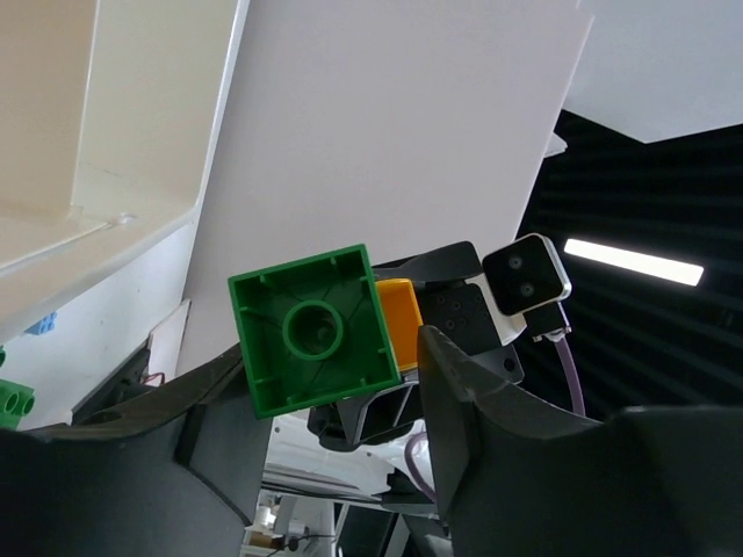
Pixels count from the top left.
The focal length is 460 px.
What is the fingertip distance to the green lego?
0.039 m
